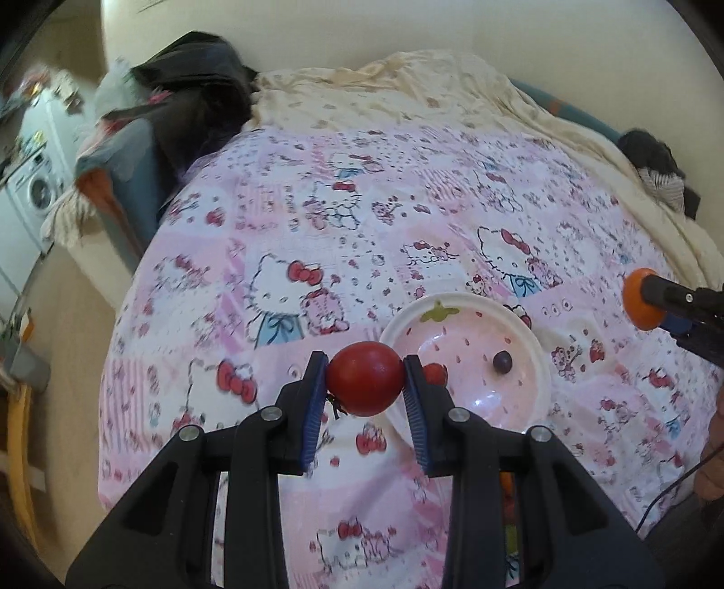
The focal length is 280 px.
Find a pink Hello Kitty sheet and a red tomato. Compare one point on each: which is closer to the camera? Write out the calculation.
Pink Hello Kitty sheet: at (292, 246), depth: about 36.3 cm
Red tomato: at (365, 375), depth: about 10.5 cm
Compare the depths: 10.5 < 36.3
Closer: red tomato
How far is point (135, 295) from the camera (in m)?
0.246
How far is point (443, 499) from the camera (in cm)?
19.1
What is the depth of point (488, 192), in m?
0.479
